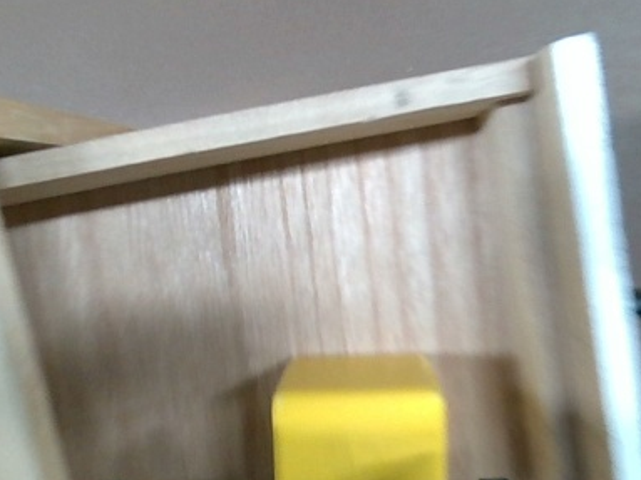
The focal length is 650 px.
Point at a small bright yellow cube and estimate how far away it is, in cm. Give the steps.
Position in the image: (358, 420)
Edge pixels: (275, 458), (446, 454)
Size in the image = sqrt((446 - 275)**2 + (458 - 454)**2) = 171 px
Physical size ~ 4.5 cm
Depth = focal length * physical size / size in the image = 650 * 4.5 / 171 = 17.1 cm
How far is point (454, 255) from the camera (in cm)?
20.5
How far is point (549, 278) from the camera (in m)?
0.178
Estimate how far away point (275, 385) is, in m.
0.213
